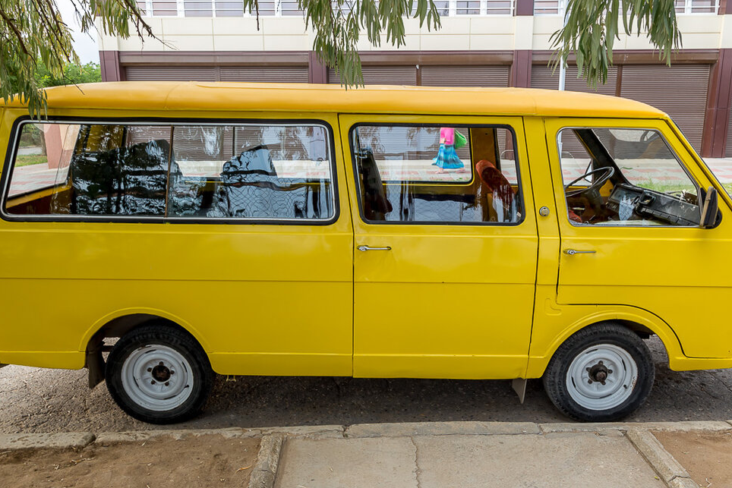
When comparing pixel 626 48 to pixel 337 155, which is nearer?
pixel 337 155

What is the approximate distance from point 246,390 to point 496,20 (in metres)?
18.2

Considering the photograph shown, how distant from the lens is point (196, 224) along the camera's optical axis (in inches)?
155

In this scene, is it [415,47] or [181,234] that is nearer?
[181,234]

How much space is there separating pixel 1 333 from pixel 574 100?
3863 millimetres

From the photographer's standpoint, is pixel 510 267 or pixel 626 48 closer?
pixel 510 267

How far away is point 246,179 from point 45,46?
1648 mm

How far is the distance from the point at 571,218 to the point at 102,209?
290cm

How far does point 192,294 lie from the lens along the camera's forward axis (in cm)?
398

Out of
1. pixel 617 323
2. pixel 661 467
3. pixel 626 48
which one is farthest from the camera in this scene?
pixel 626 48

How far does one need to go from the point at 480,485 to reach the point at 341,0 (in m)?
2.69

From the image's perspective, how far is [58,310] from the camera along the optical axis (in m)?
4.02

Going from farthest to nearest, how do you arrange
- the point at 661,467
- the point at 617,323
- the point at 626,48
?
the point at 626,48 → the point at 617,323 → the point at 661,467

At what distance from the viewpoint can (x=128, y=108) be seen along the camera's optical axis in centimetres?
389

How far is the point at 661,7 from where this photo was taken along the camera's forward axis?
2826 millimetres

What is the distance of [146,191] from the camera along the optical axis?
13.1 feet

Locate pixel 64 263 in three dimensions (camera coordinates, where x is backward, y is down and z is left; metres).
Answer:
(-3.93, 0.12, 1.83)

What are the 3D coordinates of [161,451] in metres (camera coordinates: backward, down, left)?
(-3.73, 1.21, 1.19)

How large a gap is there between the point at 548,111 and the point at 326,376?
7.62ft

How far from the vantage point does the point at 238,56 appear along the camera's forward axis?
67.2 ft

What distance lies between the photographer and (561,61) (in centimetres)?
324

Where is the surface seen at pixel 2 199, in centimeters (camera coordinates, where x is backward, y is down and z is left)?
(-392, -26, 219)

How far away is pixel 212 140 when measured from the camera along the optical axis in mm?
3946
